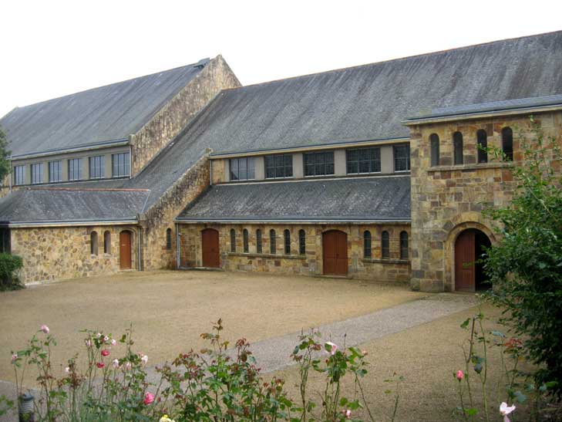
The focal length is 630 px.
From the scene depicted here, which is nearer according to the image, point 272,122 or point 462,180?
point 462,180

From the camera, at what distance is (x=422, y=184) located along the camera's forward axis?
2150 centimetres

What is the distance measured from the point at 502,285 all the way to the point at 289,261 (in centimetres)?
1917

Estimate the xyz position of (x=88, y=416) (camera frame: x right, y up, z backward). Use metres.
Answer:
(-2.07, -2.20, -6.75)

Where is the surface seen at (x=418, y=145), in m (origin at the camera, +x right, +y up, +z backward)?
(4.71, 2.24, -21.52)

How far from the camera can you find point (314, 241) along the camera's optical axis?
89.4ft

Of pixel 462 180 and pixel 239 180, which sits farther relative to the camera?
pixel 239 180

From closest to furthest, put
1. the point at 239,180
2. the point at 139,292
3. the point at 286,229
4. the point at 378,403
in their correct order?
the point at 378,403
the point at 139,292
the point at 286,229
the point at 239,180

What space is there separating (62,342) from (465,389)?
9.19m

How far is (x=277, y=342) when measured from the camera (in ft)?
46.6

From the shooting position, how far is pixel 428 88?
2928 cm

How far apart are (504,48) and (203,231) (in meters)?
16.8

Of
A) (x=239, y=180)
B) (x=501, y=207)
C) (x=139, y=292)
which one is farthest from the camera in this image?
(x=239, y=180)

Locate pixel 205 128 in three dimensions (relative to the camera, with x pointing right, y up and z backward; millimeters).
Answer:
(-4544, 4961, -37875)

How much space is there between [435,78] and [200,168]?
42.6 ft

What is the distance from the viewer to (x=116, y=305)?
67.5 ft

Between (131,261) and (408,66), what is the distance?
1716cm

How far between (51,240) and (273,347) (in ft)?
57.1

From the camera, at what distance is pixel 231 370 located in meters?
6.70

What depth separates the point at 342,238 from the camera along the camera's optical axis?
87.3 feet

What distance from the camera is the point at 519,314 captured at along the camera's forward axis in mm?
8219

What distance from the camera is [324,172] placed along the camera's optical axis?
30.4 m

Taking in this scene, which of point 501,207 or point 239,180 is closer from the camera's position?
point 501,207
